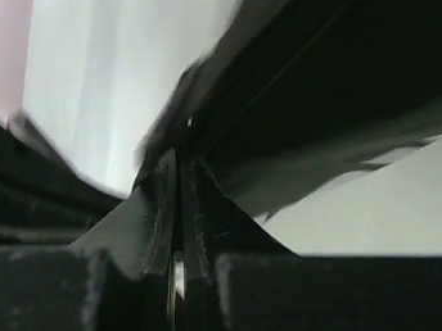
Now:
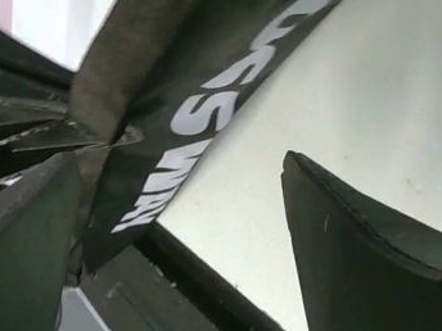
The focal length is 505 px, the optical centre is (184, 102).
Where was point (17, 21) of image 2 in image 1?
[36, 38]
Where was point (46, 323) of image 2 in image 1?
on the gripper
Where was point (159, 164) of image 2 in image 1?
hidden
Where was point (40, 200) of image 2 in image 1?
on the gripper
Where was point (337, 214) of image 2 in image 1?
on the gripper
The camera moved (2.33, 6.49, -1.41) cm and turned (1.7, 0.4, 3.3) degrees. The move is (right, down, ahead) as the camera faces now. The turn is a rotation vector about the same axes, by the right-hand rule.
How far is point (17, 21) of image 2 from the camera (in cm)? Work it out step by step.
In image 1: (36, 38)
Lens distortion: small
With the camera's turn undone = (36, 38) rotated by (-1.7, -0.4, -3.3) degrees = (30, 62)
Parallax in y = 62 - 21 = 41 px
Pixels from centre = 62 - 102 = -40 px
Depth = (focal length * move down - pixels from centre * move ahead) / parallax = (505 * 6.49 - (-40) * (-1.41)) / 41 = (3277.45 - 56.4) / 41 = 3221.05 / 41 = 78.6 cm
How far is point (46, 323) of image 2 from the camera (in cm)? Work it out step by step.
In image 1: it moves with the camera, so can't triangulate
Depth by eye: about 10.9 cm
